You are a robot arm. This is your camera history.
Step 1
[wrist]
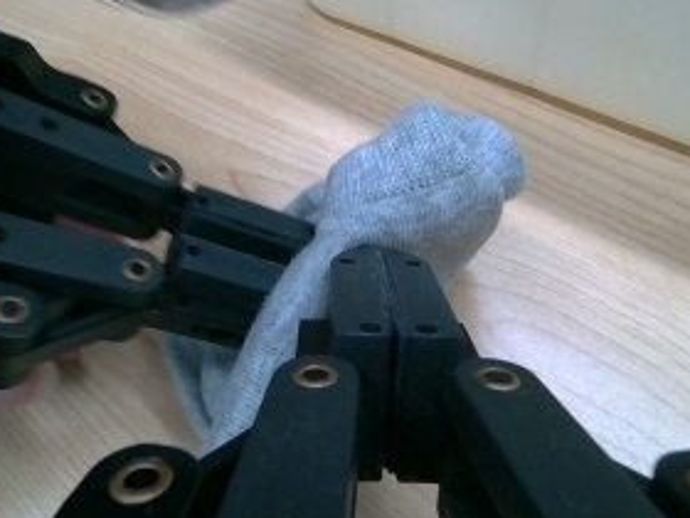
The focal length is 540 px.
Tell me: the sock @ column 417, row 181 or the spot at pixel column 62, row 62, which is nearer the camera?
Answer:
sock @ column 417, row 181
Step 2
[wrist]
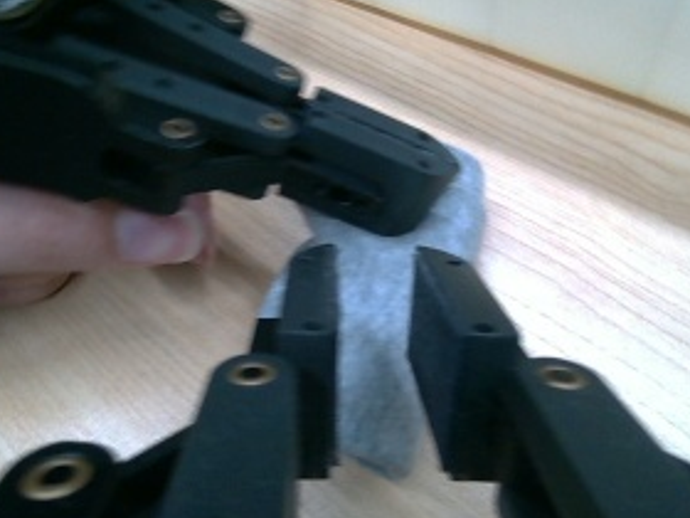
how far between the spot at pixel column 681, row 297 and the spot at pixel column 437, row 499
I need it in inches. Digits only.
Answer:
3.4
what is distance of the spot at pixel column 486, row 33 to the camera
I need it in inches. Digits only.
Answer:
7.9
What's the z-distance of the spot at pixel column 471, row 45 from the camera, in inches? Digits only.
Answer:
8.5
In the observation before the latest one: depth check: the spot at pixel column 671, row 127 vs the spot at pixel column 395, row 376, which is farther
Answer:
spot at pixel column 671, row 127
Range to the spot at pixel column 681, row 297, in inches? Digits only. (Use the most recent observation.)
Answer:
5.7
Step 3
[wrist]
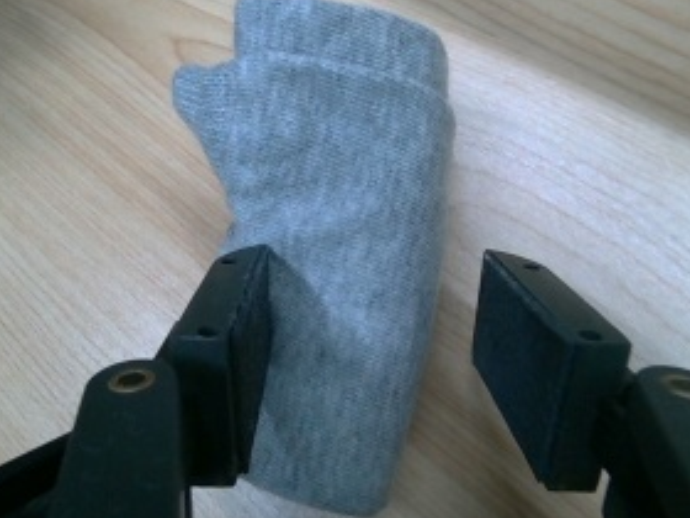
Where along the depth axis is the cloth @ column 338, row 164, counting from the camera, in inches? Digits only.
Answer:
3.3
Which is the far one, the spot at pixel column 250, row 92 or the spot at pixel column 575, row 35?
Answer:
spot at pixel column 575, row 35
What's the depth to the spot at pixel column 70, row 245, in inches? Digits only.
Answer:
5.8
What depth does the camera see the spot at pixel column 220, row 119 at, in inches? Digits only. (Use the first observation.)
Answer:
7.7
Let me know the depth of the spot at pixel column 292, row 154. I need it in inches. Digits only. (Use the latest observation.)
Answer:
3.3
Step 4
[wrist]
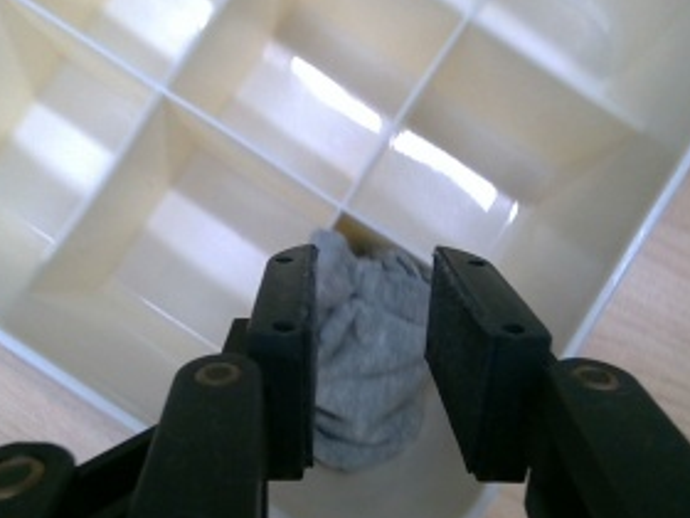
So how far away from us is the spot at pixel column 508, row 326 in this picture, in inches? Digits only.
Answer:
3.0
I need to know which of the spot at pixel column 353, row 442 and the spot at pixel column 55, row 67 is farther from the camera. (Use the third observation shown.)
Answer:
spot at pixel column 55, row 67
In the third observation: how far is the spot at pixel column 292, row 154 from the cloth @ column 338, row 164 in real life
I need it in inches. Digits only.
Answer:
0.3
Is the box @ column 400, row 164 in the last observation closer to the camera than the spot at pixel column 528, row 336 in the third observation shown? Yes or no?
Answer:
No
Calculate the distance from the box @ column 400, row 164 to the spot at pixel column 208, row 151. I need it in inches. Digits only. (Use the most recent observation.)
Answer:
2.7
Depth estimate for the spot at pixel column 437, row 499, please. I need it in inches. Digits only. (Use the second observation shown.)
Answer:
4.9
